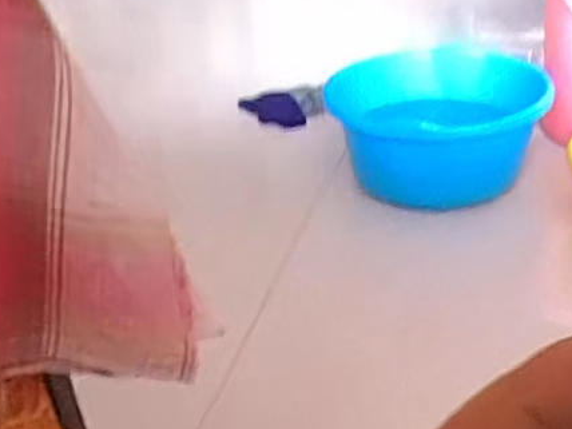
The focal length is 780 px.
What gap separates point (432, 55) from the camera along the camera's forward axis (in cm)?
136.7

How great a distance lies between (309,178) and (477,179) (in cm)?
50.2

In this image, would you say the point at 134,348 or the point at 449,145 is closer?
the point at 134,348

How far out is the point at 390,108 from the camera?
1.34m

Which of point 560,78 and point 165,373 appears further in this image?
point 560,78

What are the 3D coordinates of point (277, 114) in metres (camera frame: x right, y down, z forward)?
(-0.015, -0.198, 1.567)

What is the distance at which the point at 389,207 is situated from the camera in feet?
3.88

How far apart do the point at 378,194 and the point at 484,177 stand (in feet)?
0.53

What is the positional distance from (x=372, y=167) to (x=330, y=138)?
0.46 metres

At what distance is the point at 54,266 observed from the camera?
359 millimetres

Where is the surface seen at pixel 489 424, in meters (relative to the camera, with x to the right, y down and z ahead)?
(0.115, 0.119, 0.432)

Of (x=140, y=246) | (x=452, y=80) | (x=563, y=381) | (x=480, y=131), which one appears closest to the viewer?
(x=140, y=246)

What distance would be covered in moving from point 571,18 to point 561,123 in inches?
6.55

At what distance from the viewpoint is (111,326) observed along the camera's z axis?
369 mm

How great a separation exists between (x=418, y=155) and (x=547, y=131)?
27.2cm

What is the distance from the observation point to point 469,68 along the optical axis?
139.1cm

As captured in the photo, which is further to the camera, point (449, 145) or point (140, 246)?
point (449, 145)

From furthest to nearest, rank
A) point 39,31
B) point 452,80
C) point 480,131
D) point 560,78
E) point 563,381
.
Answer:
point 452,80 > point 560,78 > point 480,131 > point 563,381 > point 39,31

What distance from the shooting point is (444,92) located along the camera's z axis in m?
1.39

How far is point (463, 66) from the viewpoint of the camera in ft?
4.56

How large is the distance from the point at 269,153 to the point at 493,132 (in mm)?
548

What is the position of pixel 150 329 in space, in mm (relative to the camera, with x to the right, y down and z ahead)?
(-62, 53, 372)

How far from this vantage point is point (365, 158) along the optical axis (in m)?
1.15
